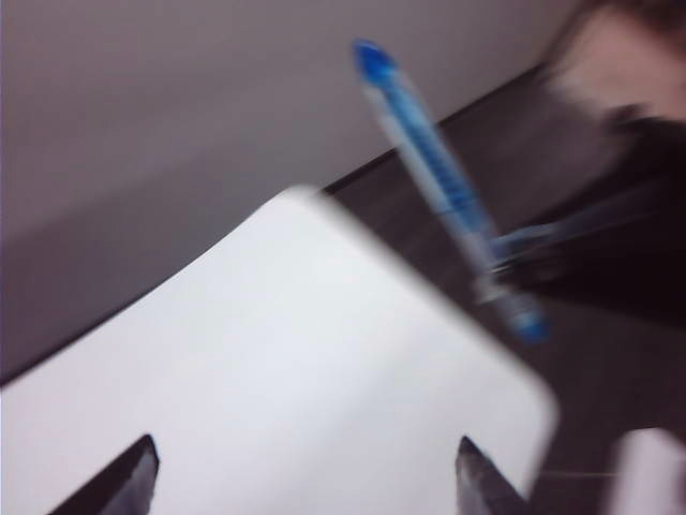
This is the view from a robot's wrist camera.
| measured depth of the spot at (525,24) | 2.13 meters. |
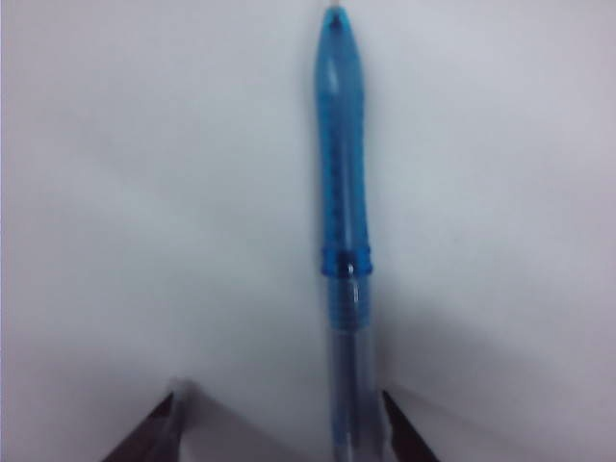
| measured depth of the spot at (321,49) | 0.09 meters. |
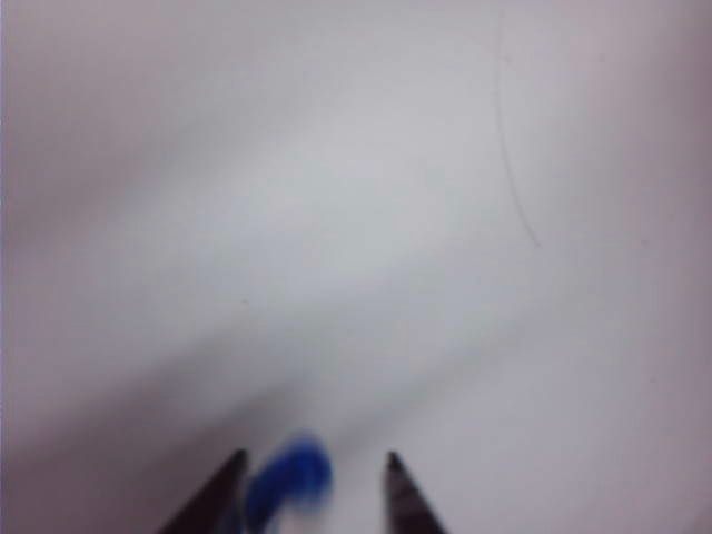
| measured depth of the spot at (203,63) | 0.11 meters. |
